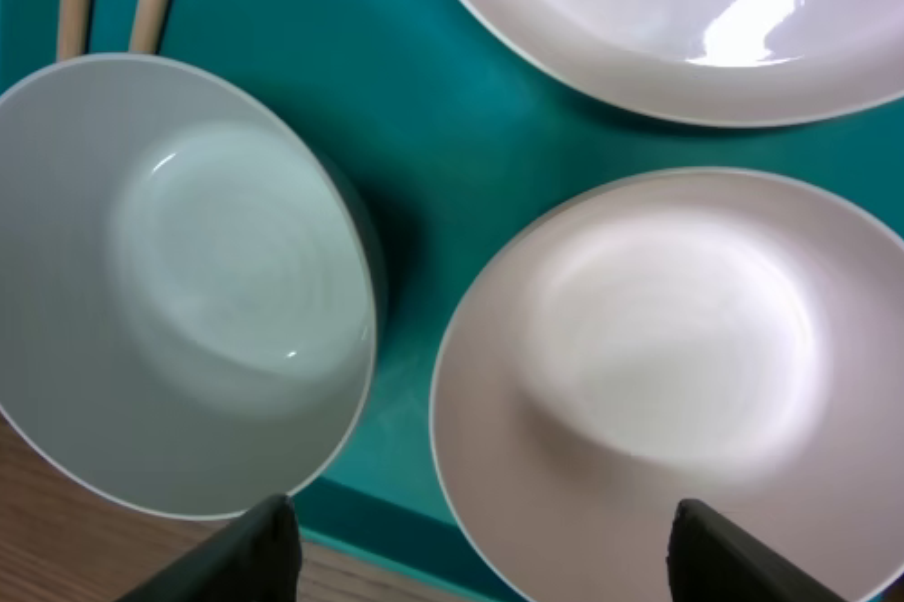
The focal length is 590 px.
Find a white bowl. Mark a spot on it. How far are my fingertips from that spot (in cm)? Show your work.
Where the fingertips would meet: pixel (479, 531), depth: about 9.5 cm
White bowl: pixel (158, 281), depth: about 19.5 cm
Forward = object depth - fingertip depth = 19.5 - 9.5 = 10.0 cm
Right of the fingertips: about -10.8 cm
Down from the fingertips: about -4.6 cm
Distance = sqrt(forward^2 + right^2 + down^2) = sqrt(10.0^2 + (-10.8)^2 + (-4.6)^2) = 15.4 cm
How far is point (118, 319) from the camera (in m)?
0.194
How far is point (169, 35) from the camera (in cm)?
17.8
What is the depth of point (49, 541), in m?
0.241
